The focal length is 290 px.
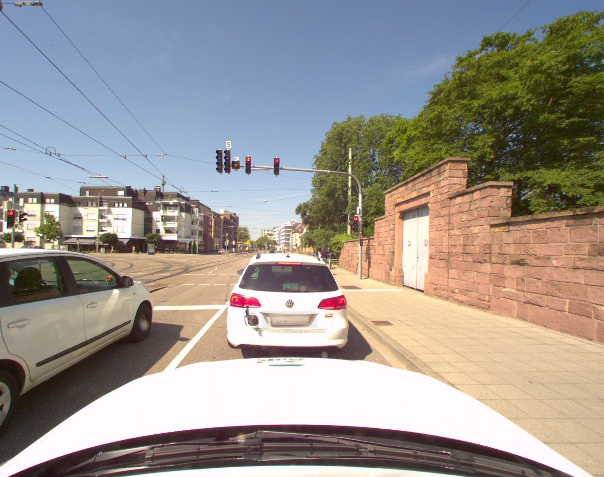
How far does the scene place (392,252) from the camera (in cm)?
1208

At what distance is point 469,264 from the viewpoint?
7.40m

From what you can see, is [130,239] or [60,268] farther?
[130,239]

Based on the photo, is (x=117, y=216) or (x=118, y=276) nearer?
(x=118, y=276)

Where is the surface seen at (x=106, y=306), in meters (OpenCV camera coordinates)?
(-2.57, 0.87, 3.57)

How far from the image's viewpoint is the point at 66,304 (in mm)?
2893

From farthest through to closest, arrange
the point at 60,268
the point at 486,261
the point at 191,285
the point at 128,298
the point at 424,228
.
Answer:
the point at 191,285, the point at 424,228, the point at 486,261, the point at 128,298, the point at 60,268

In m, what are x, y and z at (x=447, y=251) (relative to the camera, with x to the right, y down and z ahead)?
(3.91, 0.35, 8.32)

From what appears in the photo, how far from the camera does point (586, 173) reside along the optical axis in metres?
12.0

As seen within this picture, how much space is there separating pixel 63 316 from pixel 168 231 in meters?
76.1

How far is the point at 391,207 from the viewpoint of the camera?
12380mm

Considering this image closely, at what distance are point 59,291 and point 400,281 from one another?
10.9m

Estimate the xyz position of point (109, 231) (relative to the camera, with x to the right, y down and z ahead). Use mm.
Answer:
(-43135, -1630, 61571)

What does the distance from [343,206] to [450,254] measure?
18.9 m

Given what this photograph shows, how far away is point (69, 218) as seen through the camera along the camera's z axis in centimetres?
6092

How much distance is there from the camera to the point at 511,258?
20.3 ft

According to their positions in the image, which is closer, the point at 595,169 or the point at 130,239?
the point at 595,169

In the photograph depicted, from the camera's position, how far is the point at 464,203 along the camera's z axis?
768cm

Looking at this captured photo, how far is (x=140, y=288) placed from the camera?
181 inches

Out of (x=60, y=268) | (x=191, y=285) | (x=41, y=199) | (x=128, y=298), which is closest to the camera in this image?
(x=60, y=268)

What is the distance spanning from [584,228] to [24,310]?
7.26 metres

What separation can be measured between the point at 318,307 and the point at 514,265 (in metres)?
4.68

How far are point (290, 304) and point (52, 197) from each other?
7594 cm
